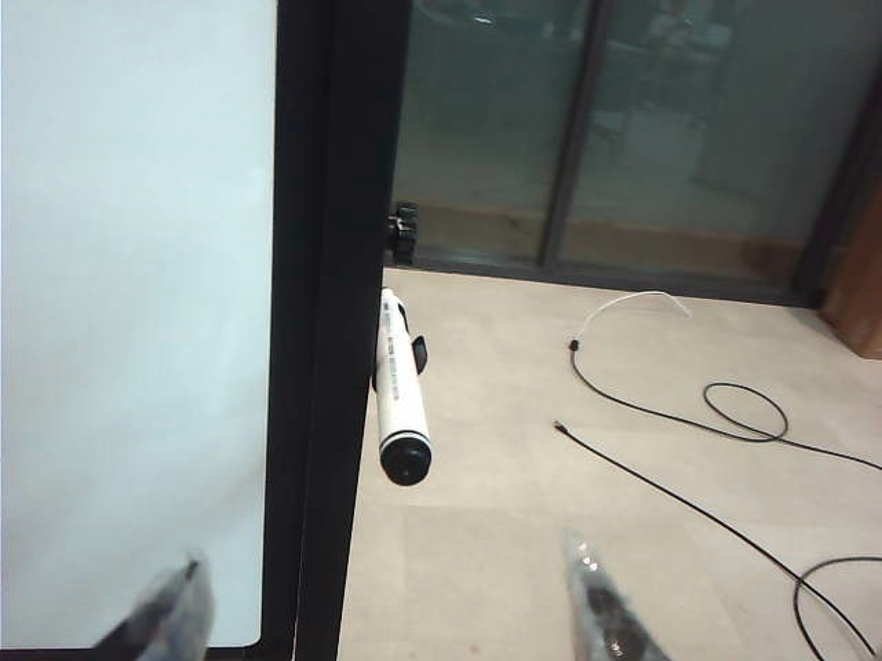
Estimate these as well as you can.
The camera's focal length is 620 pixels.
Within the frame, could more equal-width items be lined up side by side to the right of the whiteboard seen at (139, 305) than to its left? yes
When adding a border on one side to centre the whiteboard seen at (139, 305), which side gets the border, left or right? left
